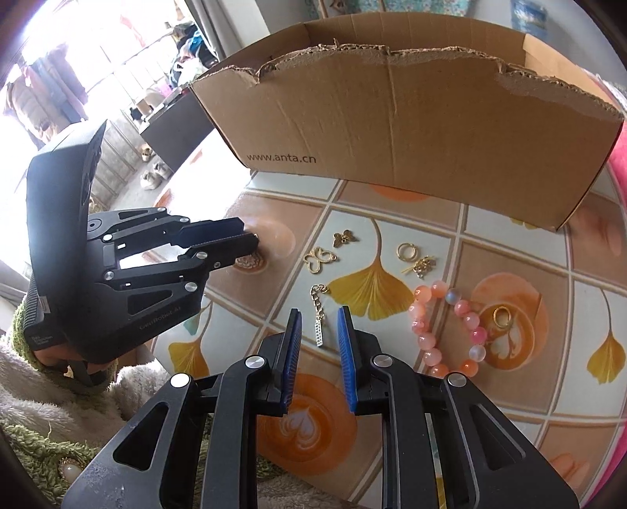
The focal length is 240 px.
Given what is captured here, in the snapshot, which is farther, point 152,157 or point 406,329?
point 152,157

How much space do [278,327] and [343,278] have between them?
53 mm

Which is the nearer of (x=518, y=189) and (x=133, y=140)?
(x=518, y=189)

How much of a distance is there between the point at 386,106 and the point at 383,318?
123mm

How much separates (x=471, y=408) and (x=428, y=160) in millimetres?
139

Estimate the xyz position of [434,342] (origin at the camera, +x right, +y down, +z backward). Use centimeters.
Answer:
(6.1, 4.6, -11.3)

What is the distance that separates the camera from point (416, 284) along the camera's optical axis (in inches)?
5.44

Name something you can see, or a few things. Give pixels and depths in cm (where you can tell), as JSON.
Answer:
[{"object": "pink bead bracelet", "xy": [447, 329]}, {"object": "small bronze butterfly", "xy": [345, 237], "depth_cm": 16.7}, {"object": "silver bar pendant", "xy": [318, 320], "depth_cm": 14.5}, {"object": "gold ring", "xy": [501, 315]}]

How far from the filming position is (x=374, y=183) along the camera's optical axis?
181 millimetres

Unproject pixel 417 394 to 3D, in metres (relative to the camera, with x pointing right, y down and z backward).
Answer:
(0.031, 0.044, -0.063)

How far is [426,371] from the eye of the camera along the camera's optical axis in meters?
0.113

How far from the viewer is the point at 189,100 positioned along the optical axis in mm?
990

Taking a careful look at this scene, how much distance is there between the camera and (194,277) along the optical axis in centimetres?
13.1

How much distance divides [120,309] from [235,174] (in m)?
0.193

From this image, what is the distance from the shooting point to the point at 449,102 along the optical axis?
0.301 ft

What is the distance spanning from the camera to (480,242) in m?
0.137

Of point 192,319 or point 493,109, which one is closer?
point 493,109

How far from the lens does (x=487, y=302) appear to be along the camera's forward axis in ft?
0.390
